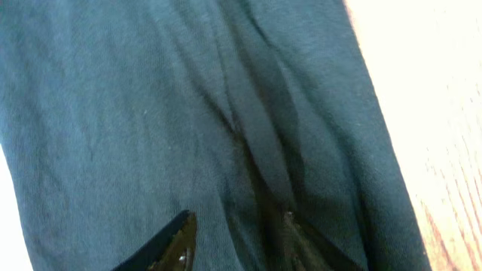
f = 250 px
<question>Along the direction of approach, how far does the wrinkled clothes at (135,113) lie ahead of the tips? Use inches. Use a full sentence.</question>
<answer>The fingertips would draw even with the wrinkled clothes at (135,113) after a forward move of 1.7 inches.</answer>
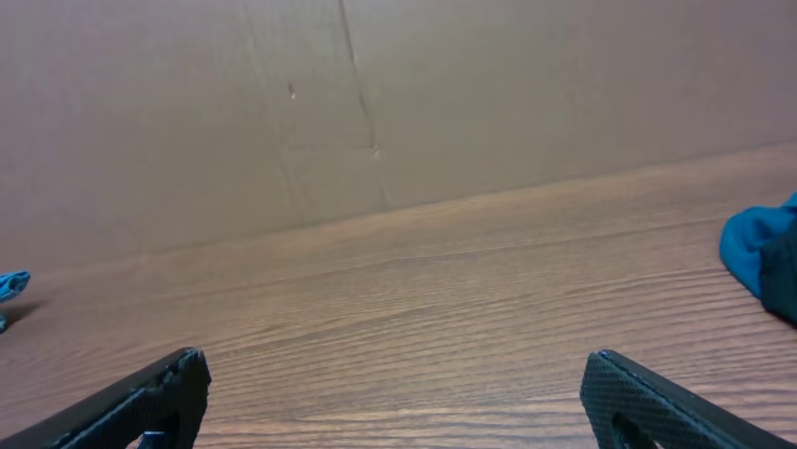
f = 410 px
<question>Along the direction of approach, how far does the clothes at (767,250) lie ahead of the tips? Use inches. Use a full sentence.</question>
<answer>The fingertips would draw even with the clothes at (767,250) after a forward move of 8.6 inches.</answer>
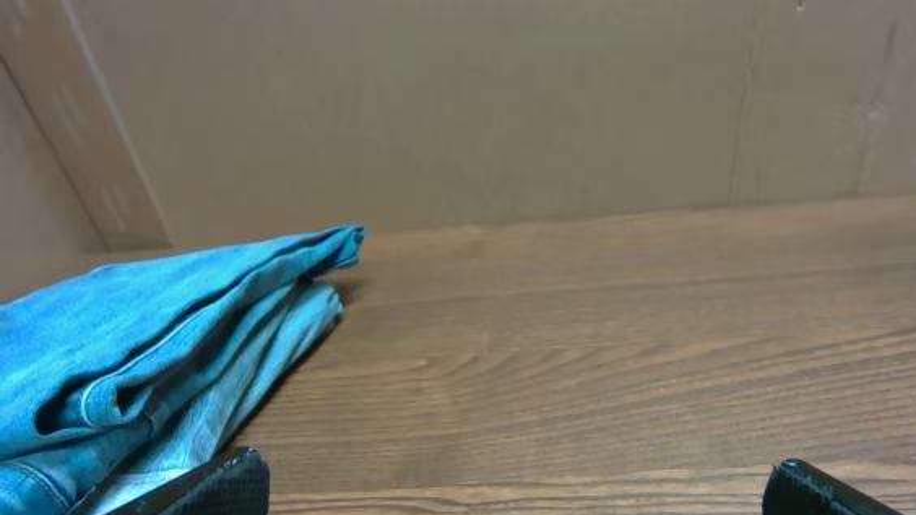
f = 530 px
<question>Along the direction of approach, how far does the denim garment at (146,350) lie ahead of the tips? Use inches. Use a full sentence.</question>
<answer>The fingertips would draw even with the denim garment at (146,350) after a forward move of 6.6 inches.</answer>
